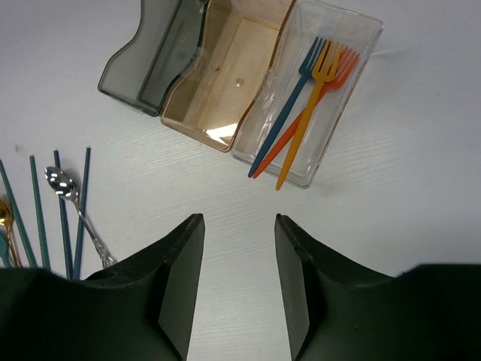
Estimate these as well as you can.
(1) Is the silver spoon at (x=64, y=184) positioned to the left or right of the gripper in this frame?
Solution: Left.
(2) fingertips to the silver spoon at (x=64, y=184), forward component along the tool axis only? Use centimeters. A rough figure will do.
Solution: 16 cm.
